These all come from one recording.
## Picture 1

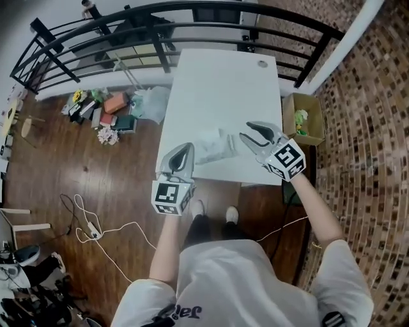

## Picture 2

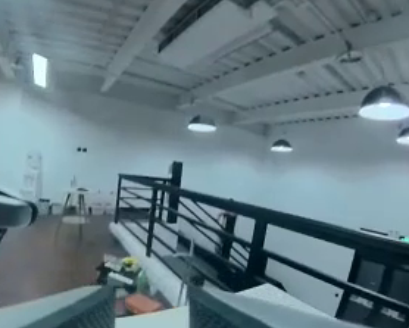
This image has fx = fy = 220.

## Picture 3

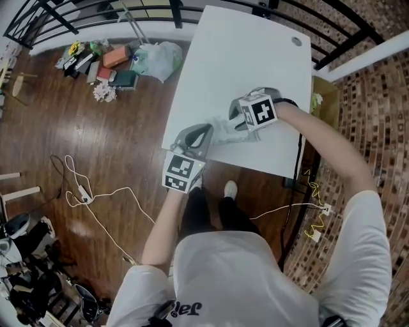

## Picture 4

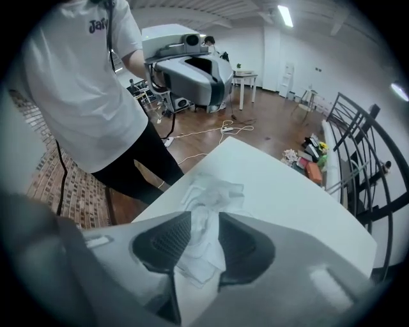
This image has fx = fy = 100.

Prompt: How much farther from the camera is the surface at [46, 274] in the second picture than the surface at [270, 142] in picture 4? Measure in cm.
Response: 28 cm

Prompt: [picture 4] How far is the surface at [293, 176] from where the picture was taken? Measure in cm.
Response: 22 cm

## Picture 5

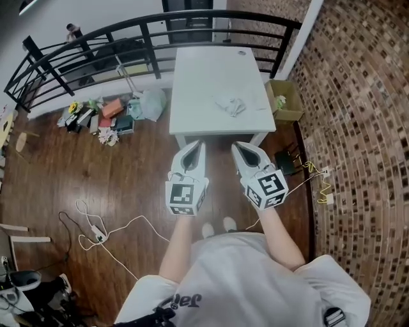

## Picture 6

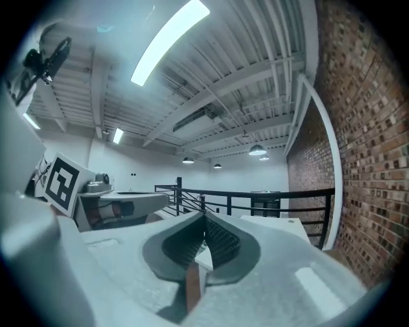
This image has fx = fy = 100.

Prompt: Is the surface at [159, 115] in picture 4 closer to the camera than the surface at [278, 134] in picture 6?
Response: Yes

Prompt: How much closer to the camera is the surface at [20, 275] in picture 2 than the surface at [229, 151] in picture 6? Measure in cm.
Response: 403 cm

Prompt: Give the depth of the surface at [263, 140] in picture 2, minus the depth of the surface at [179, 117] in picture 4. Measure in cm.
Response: 525 cm

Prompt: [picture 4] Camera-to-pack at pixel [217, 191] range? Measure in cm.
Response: 23 cm

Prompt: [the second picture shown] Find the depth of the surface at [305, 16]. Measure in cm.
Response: 232 cm

